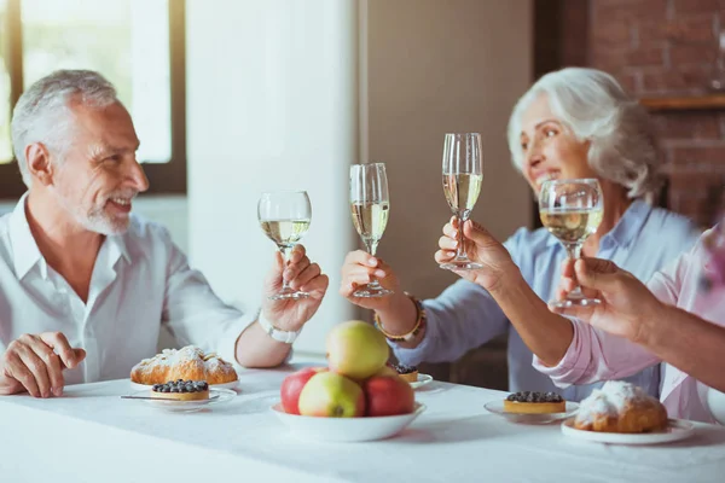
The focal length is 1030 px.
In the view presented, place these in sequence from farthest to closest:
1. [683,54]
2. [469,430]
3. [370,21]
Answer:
[683,54] → [370,21] → [469,430]

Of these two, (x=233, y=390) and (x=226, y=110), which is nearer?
(x=233, y=390)

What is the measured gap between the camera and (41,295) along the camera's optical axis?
221 cm

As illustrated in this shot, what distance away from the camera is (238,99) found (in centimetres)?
303

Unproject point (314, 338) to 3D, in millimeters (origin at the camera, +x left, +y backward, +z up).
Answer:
(135, -2900, -274)

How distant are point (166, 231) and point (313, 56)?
28.2 inches

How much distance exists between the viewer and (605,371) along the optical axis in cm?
186

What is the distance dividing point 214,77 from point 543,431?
1.98 meters

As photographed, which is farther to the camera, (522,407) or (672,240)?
(672,240)

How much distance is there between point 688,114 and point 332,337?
111 inches

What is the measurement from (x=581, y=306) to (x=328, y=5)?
1745mm

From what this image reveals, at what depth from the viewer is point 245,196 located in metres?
3.05

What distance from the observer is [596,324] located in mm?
1346

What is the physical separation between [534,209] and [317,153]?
1039 millimetres

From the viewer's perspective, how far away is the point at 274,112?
295 cm

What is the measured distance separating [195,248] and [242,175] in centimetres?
30

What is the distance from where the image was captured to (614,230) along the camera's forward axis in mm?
2396

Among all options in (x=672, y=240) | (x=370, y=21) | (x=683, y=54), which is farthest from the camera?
(x=683, y=54)

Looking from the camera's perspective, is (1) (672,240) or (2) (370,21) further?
(2) (370,21)

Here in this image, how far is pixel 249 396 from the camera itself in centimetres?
171

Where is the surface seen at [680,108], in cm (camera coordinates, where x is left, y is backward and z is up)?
(-115, -372, 48)

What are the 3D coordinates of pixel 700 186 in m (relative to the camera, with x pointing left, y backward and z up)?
(-1.25, -3.79, 0.20)

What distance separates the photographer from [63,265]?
2268 millimetres
